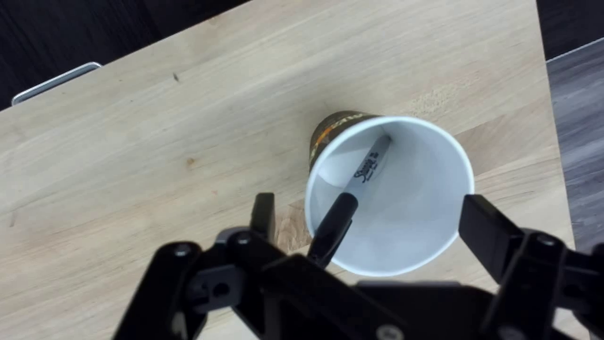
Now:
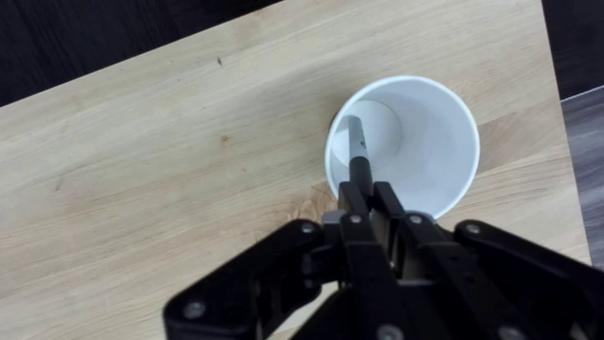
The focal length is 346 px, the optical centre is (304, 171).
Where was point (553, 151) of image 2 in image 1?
[542, 153]
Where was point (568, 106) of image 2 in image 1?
[557, 64]
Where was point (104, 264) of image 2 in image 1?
[76, 295]
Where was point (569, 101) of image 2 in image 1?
[557, 60]
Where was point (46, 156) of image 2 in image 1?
out of view
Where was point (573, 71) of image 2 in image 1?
[563, 28]
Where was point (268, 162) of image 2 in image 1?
[240, 182]
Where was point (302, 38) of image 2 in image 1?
[268, 46]
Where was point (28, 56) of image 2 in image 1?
out of view
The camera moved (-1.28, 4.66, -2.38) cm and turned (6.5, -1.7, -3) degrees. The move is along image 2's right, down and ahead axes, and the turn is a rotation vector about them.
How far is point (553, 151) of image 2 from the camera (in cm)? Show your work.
In image 1: (542, 153)
Lens distortion: small
Without the rotation = (542, 153) rotated by (-6.5, 1.7, 3) degrees = (558, 205)
Disparity in y = 205 - 151 = 54 px
Pixels from centre = 205 - 171 = 34 px
Depth = (focal length * move down - pixels from centre * move ahead) / disparity = (346 * 4.66 - 34 * (-2.38)) / 54 = (1612.36 - (-80.92)) / 54 = 1693.28 / 54 = 31.4 cm
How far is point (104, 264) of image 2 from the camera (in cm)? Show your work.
In image 1: (76, 295)
Lens distortion: small
Without the rotation = (76, 295) rotated by (-6.5, 1.7, 3) degrees = (73, 326)
Disparity in y = 326 - 264 = 62 px
Pixels from centre = 326 - 171 = 155 px
Depth = (focal length * move down - pixels from centre * move ahead) / disparity = (346 * 4.66 - 155 * (-2.38)) / 62 = (1612.36 - (-368.9)) / 62 = 1981.26 / 62 = 32.0 cm
